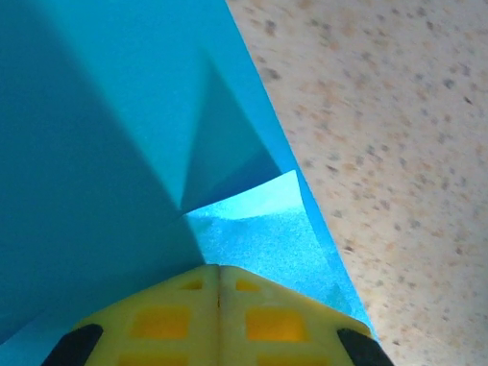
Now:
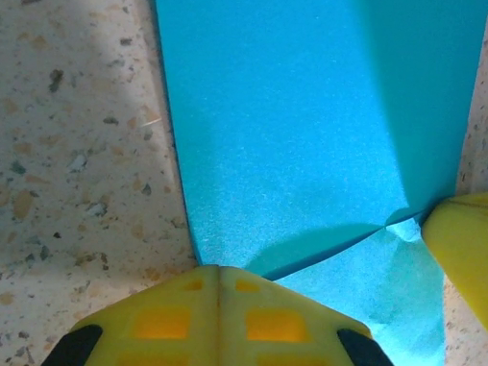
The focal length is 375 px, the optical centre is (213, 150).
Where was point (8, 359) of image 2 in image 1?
out of view
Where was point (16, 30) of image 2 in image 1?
out of view
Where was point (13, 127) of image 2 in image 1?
out of view
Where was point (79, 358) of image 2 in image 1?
on the gripper
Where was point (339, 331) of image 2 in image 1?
on the gripper
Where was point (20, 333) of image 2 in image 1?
out of view
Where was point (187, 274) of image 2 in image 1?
on the gripper
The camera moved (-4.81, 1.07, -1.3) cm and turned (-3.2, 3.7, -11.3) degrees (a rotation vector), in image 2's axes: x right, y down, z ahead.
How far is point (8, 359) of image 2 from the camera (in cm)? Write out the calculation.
In image 1: out of view, so can't triangulate
Estimated depth ≈ 7.7 cm
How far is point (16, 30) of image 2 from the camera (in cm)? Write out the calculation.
In image 1: out of view, so can't triangulate
Estimated depth ≈ 6.5 cm
